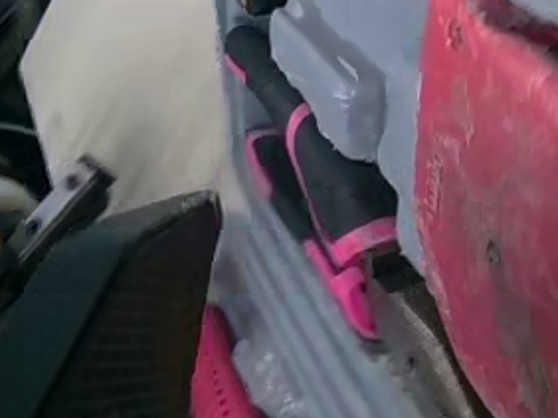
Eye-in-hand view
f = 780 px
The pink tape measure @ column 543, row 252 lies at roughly 9.2 cm from the camera.
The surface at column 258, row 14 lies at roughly 19.5 cm from the camera.
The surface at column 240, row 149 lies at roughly 25.8 cm from the camera.
